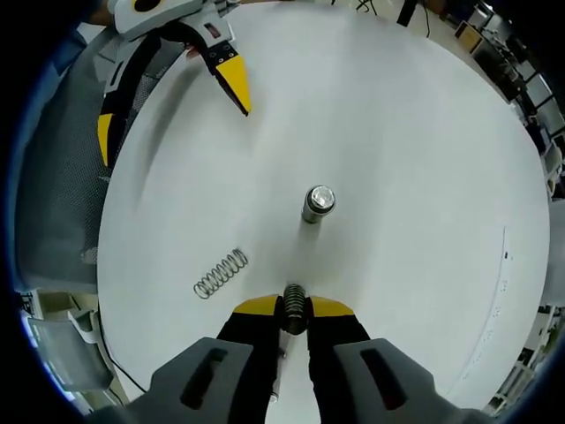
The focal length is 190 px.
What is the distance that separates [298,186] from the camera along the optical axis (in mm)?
149

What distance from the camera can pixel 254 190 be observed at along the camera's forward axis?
0.490 feet

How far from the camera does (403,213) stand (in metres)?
0.143

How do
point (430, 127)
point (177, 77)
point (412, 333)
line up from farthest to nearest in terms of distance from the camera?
point (177, 77) > point (430, 127) > point (412, 333)

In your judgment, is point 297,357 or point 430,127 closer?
point 297,357

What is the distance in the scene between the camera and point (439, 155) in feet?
0.490

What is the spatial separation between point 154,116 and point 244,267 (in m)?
0.220

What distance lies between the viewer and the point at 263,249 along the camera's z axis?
0.143 meters

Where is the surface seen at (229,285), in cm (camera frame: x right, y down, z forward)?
(-5.0, 5.7, 14.0)

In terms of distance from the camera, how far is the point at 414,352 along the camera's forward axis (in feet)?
0.407

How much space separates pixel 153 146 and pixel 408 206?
0.892 ft

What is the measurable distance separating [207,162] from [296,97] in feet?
0.352

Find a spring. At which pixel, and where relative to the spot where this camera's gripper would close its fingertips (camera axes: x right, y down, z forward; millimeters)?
[293, 313], offset (-2, -6, -28)

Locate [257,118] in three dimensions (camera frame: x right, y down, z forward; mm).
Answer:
(-31, -92, 158)

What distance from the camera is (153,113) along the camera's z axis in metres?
0.168

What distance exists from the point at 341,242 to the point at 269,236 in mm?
56

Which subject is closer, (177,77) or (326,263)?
(326,263)

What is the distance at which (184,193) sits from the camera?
151mm
